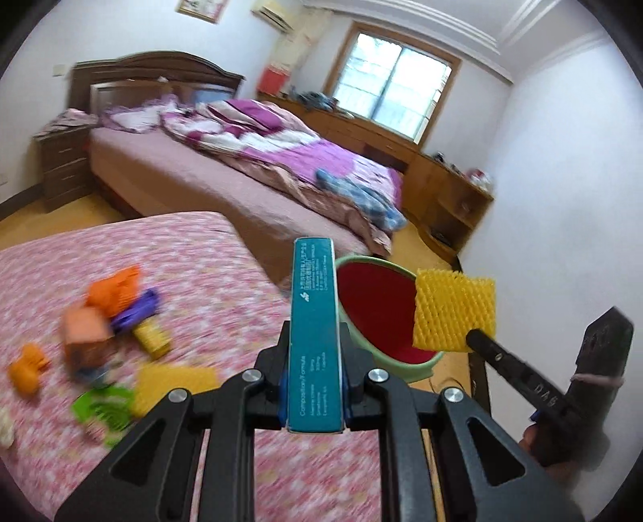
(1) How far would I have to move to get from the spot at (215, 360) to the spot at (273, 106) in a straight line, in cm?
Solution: about 184.1 centimeters
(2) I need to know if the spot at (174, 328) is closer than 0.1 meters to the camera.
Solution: no
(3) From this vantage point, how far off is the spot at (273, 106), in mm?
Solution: about 1535 millimeters
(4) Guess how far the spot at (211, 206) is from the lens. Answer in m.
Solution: about 0.803 meters
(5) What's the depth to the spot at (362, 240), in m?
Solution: about 0.804 meters
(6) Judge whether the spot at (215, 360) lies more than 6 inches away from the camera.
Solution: yes
